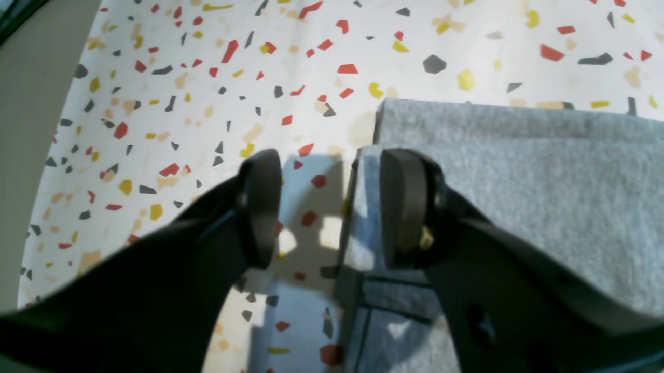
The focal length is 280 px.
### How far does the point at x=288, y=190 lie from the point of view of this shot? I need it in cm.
about 18.7 cm

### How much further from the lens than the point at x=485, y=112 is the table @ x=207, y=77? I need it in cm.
about 5.8 cm

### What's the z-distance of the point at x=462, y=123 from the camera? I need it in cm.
about 16.5 cm

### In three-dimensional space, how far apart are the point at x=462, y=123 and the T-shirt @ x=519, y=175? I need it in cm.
about 4.2 cm

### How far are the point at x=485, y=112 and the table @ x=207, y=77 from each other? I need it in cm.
about 20.3 cm

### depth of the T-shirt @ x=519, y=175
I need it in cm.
about 15.1 cm

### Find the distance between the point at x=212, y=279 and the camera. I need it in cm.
about 7.3 cm

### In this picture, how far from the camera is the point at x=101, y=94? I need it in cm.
about 24.5 cm

